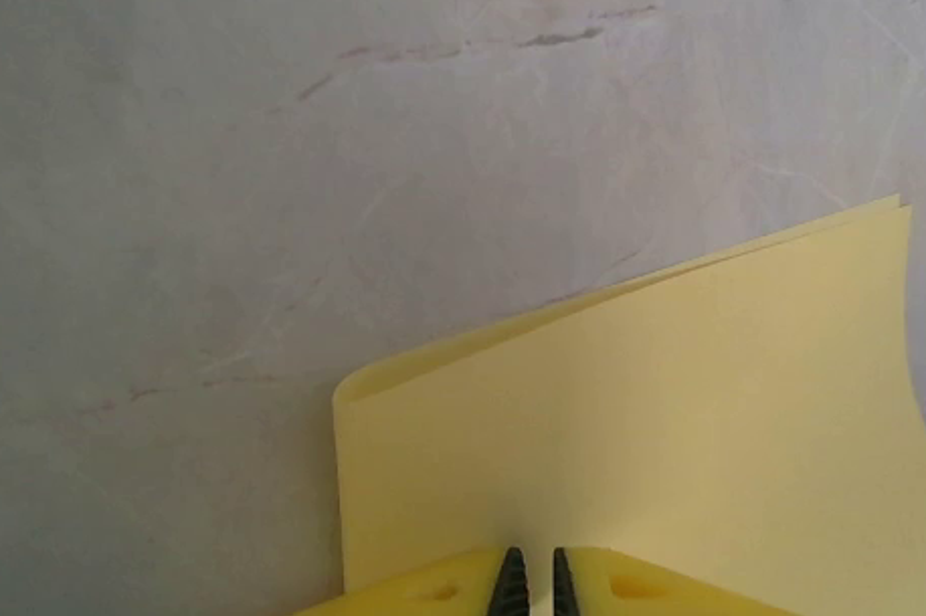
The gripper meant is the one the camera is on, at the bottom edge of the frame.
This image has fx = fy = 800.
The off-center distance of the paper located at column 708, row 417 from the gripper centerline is 24 mm to the right.
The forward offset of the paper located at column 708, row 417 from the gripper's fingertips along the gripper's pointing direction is 21 mm.
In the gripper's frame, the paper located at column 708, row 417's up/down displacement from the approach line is 9 mm up.
